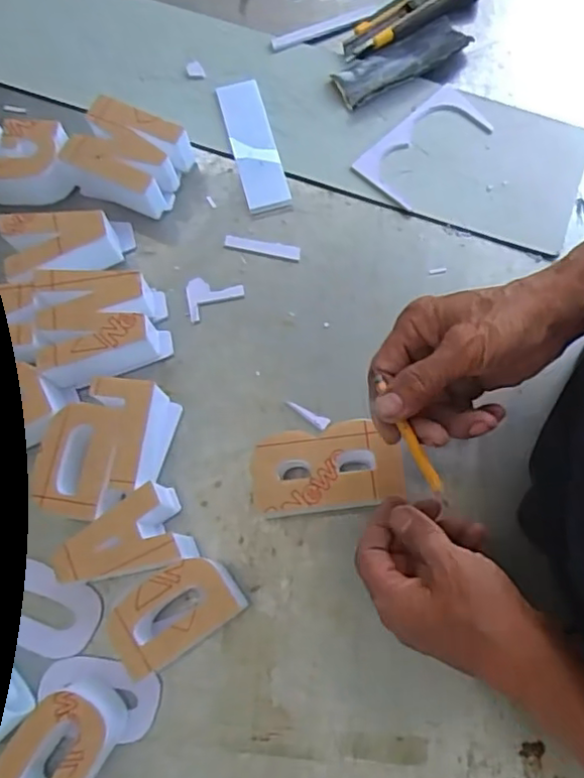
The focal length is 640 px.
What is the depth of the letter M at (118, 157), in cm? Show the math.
Opposite edges: (66, 140), (179, 187)
True size ≈ 10.6 cm
Apparent size = √((179 - 66)² + (187 - 140)²) = 122 px
Depth = focal length · true size / apparent size = 640 · 10.6 / 122 = 55.6 cm
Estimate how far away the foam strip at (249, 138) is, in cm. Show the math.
Opposite edges: (235, 83), (271, 210)
True size ≈ 12.0 cm
Apparent size = √((271 - 235)² + (210 - 83)²) = 132 px
Depth = focal length · true size / apparent size = 640 · 12.0 / 132 = 58.2 cm
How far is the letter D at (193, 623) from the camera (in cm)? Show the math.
Opposite edges: (115, 652), (227, 570)
True size ≈ 9.8 cm
Apparent size = √((227 - 115)² + (652 - 570)²) = 139 px
Depth = focal length · true size / apparent size = 640 · 9.8 / 139 = 45.1 cm
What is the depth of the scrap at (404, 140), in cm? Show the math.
Opposite edges: (376, 189), (468, 99)
True size ≈ 11.8 cm
Apparent size = √((468 - 376)² + (189 - 99)²) = 129 px
Depth = focal length · true size / apparent size = 640 · 11.8 / 129 = 58.5 cm
